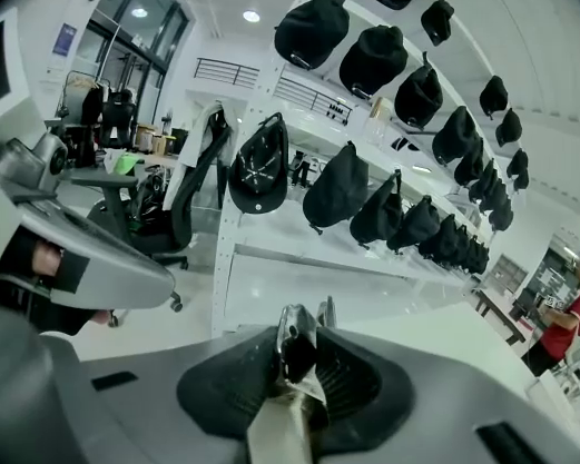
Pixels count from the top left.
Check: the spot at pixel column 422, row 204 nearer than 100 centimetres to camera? yes
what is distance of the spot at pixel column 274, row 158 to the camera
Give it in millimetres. 392 millimetres
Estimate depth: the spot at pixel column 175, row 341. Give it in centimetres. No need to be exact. 68 centimetres
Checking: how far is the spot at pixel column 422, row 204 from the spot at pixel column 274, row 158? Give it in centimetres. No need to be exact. 55 centimetres
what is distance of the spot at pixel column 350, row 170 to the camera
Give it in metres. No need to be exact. 0.39 metres
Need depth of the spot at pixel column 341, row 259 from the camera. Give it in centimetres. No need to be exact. 60 centimetres
